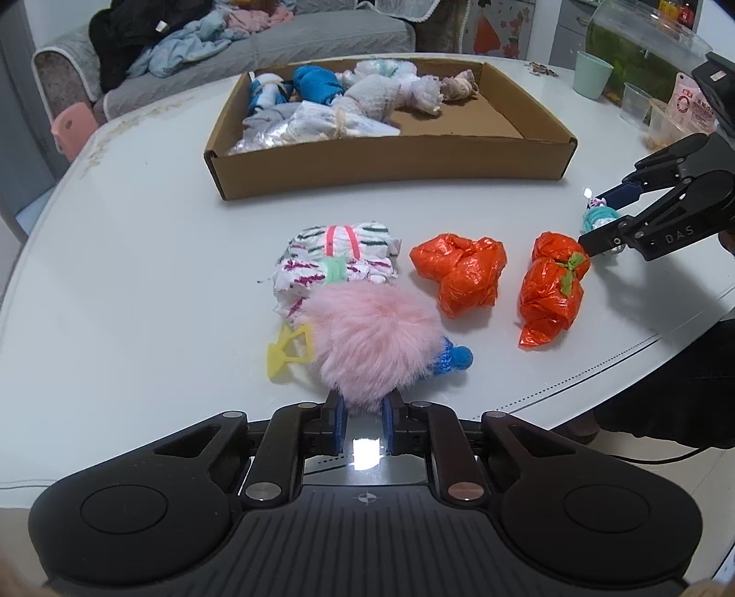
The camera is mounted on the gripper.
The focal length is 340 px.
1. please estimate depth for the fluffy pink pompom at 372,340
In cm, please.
13.9 centimeters
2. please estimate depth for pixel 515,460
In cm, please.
6.8 centimeters
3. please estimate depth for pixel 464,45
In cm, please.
112.9 centimeters
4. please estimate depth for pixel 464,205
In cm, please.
25.9 centimeters
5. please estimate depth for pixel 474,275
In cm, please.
18.1 centimeters
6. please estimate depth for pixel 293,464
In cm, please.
7.1 centimeters
